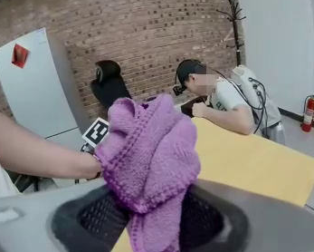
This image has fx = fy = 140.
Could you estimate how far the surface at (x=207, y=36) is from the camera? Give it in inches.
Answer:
About 62.9 in
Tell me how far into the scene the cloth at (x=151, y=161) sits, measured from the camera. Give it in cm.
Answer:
About 8.4 cm
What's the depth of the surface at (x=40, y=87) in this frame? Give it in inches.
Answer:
About 32.2 in
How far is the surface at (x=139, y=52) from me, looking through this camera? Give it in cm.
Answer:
About 147.3 cm
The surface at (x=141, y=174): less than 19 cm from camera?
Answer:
Yep
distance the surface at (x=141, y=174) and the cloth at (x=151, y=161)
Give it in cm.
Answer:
About 1.0 cm
